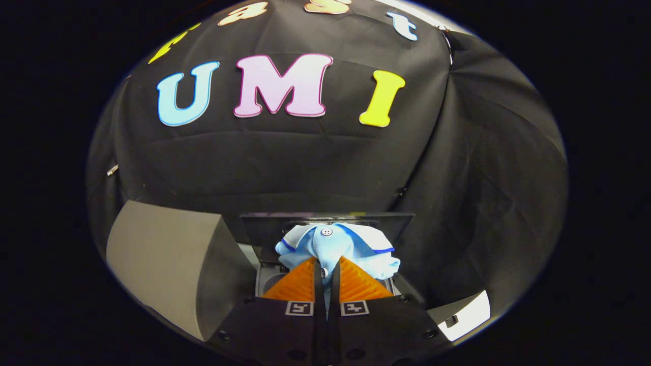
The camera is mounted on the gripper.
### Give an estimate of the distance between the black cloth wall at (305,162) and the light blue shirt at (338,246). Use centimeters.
59.4 centimeters

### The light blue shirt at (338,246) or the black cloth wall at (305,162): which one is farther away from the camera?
The black cloth wall

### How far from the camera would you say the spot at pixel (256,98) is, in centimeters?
47.1 centimeters

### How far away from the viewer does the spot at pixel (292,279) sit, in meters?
0.097 meters

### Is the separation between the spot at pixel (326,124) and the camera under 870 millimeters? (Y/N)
Y

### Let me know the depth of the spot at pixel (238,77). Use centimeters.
38.4 centimeters

